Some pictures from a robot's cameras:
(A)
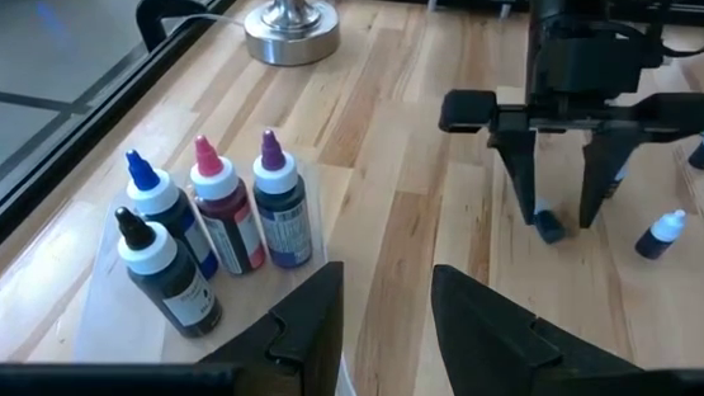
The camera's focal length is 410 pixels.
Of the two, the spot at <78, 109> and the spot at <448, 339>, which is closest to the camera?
The spot at <448, 339>.
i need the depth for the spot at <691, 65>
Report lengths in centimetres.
52.7 cm.
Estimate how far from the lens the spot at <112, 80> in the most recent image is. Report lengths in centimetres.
214.9 cm.
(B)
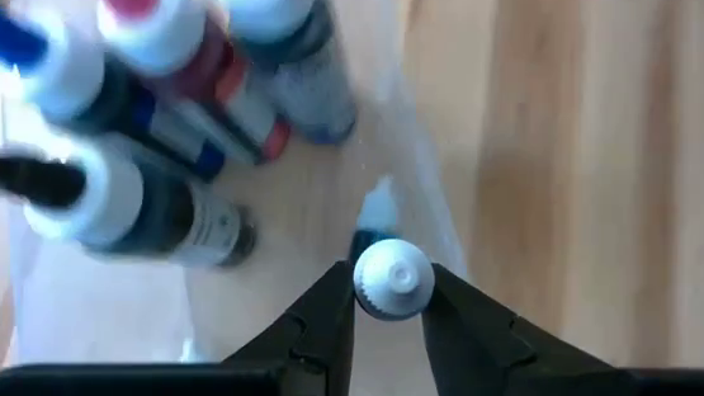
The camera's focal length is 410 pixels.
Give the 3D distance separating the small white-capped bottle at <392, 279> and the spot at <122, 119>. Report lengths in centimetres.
11.2 cm.
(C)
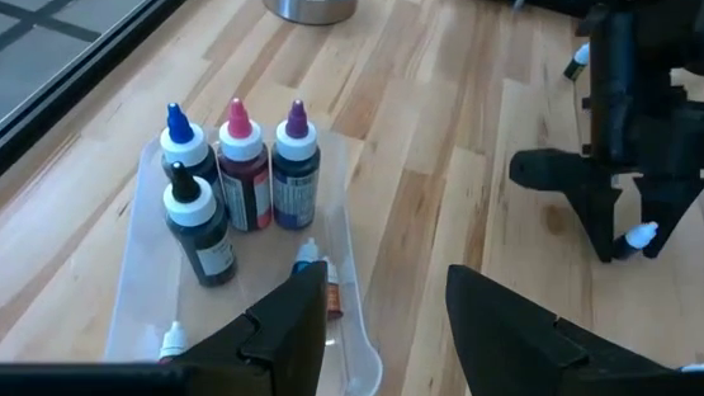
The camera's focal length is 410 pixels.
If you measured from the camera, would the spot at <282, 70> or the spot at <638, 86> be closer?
The spot at <638, 86>.
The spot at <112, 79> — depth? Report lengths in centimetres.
43.2 cm.
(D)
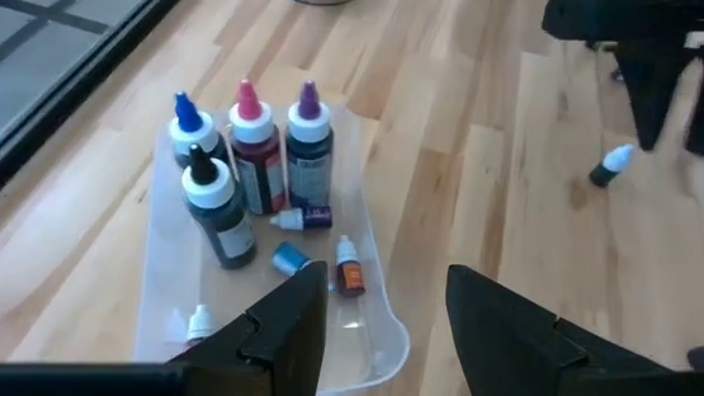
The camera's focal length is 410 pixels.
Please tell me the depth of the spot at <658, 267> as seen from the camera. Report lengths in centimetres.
34.8 cm.
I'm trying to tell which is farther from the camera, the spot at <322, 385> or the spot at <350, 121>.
The spot at <350, 121>.
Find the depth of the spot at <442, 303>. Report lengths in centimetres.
31.4 cm.
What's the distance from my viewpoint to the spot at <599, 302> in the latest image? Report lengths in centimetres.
32.5 cm.
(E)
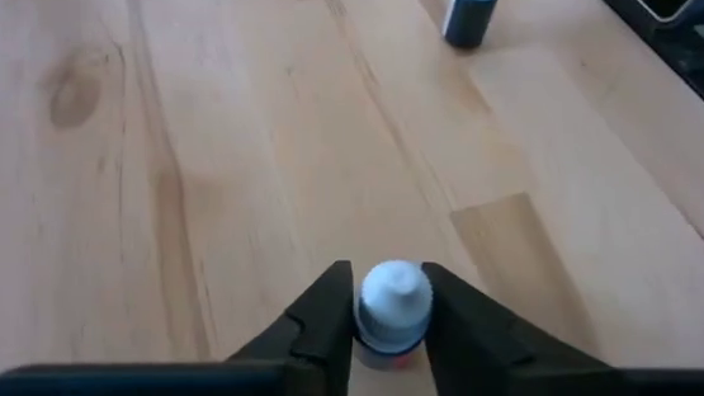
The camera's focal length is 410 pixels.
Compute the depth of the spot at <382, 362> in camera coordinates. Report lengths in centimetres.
11.8 cm.
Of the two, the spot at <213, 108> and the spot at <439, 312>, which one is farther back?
The spot at <213, 108>.
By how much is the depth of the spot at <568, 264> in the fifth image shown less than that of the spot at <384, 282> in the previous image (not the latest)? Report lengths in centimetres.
18.1 cm.
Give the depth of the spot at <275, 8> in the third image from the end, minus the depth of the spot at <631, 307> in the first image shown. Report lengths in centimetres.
23.0 cm.
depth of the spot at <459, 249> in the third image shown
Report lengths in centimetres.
36.3 cm.
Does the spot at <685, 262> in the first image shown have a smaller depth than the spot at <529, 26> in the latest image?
No.
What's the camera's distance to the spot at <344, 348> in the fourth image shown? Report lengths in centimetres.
28.8 cm.
